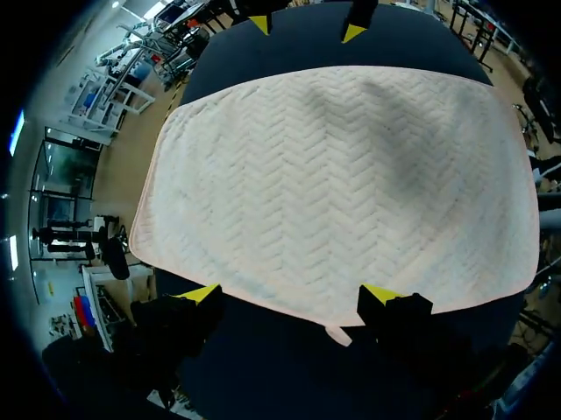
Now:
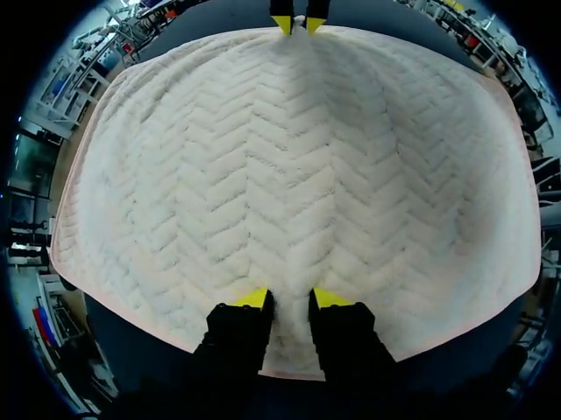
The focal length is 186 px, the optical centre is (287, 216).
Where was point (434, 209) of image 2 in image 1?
[395, 214]
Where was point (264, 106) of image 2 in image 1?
[287, 153]
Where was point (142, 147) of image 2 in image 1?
[212, 174]
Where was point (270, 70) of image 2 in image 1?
[289, 123]
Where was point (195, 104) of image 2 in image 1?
[245, 149]
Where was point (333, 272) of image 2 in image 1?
[324, 249]
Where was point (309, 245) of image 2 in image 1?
[311, 233]
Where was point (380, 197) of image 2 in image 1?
[353, 207]
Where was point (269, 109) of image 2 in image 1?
[290, 155]
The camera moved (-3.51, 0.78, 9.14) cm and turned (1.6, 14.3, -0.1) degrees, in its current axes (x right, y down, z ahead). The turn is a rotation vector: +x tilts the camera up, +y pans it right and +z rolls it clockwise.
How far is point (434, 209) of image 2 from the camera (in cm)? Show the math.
Same point in image 1: (395, 214)
Lens distortion: too large to triangulate
Estimated depth ≈ 9.8 cm
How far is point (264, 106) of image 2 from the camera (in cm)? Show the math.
Same point in image 1: (287, 153)
Lens distortion: too large to triangulate
Estimated depth ≈ 11.0 cm
